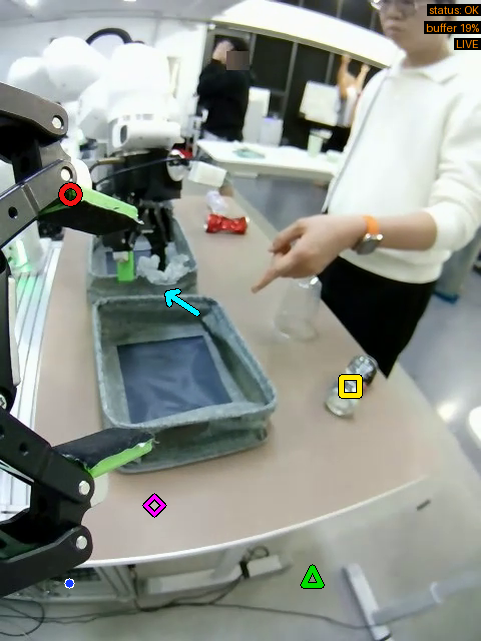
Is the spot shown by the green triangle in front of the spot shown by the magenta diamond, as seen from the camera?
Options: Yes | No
No
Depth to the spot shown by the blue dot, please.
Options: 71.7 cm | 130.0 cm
71.7 cm
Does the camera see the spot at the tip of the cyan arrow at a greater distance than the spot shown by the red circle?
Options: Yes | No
Yes
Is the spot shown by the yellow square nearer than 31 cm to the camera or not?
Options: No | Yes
No
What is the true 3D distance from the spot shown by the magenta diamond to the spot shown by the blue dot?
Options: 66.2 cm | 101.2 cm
66.2 cm
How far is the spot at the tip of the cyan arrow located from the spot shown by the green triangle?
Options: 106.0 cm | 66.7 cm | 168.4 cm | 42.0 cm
106.0 cm
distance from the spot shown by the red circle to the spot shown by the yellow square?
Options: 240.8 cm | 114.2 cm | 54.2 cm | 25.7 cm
54.2 cm
